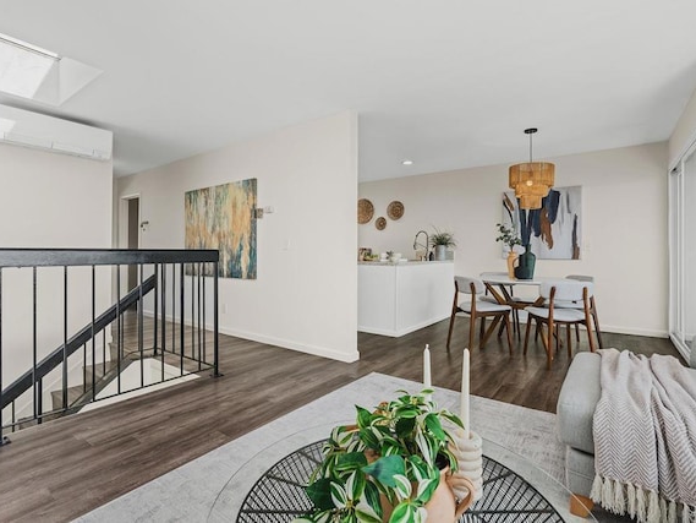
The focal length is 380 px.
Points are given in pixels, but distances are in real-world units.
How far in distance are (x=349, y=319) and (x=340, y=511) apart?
10.1 feet

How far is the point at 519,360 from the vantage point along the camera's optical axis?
12.0 feet

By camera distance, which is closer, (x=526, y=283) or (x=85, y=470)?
(x=85, y=470)

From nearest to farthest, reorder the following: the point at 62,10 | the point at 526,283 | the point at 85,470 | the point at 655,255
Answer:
the point at 85,470, the point at 62,10, the point at 526,283, the point at 655,255

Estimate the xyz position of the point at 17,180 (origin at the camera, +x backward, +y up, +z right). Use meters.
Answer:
(-3.64, 0.77, -3.15)

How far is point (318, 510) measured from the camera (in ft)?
2.22

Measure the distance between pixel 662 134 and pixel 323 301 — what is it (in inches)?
169

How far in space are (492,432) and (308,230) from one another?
2.57 m

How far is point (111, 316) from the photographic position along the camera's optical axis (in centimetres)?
328

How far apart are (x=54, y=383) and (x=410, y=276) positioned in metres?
4.11

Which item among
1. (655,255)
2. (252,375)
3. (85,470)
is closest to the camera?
(85,470)

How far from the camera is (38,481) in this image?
170cm

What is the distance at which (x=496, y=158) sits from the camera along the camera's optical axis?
5507 mm

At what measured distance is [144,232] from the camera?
20.7ft

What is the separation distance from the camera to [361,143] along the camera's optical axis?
486 centimetres

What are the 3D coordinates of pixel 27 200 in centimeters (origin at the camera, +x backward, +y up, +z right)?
(-372, 60, -312)

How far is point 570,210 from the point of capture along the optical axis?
5.24m

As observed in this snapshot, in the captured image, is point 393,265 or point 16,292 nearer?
point 16,292

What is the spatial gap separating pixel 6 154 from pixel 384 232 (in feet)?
17.5

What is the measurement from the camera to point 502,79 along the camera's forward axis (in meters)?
3.00

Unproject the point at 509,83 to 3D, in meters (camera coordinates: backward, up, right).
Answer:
(-3.09, 1.43, 1.30)

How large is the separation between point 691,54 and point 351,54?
233 cm

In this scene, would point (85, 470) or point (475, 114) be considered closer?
point (85, 470)
